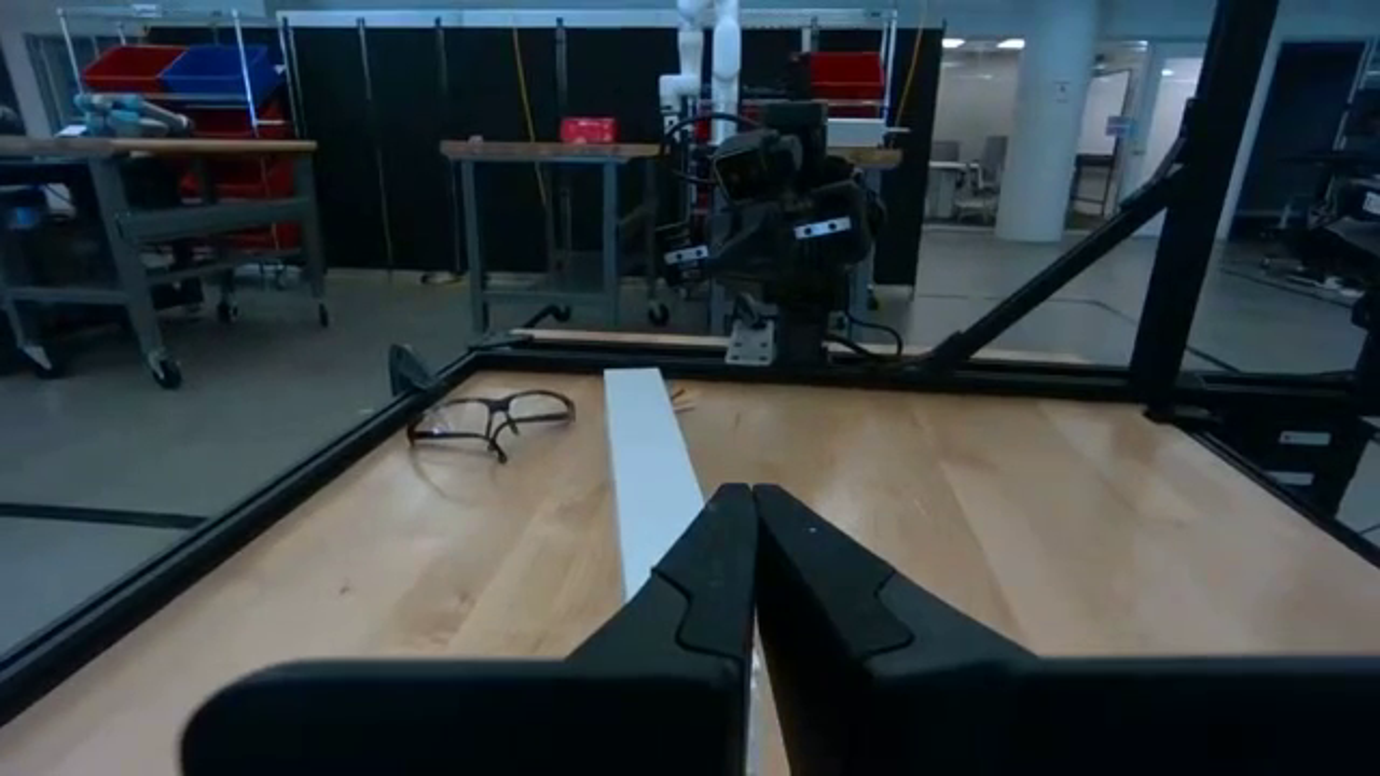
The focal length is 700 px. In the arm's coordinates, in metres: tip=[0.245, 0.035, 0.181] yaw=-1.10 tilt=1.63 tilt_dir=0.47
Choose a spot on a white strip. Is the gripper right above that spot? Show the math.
White strip: at (639, 406)
Where the gripper would land: below the image
Error right in the image ≈ -0.054 m
Error up in the image ≈ 0.426 m
Image right, in the arm's axes = (cos(yaw), sin(yaw)) = (cos(-1.10), sin(-1.10)) = (0.454, -0.891)
Image up, in the arm's axes = (-sin(yaw), cos(yaw)) = (0.891, 0.454)
Move = error right * image right + error up * image up = -0.054 * (0.454, -0.891) + 0.426 * (0.891, 0.454) = (0.355, 0.242) m
New position = tip + move = (0.245, 0.035) + (0.355, 0.242) = (0.600, 0.277) m
Distance to move = sqrt(0.355^2 + 0.242^2) = 0.430 m
Lined up (within 0.02 m)? 0.430 >= 0.02, so no
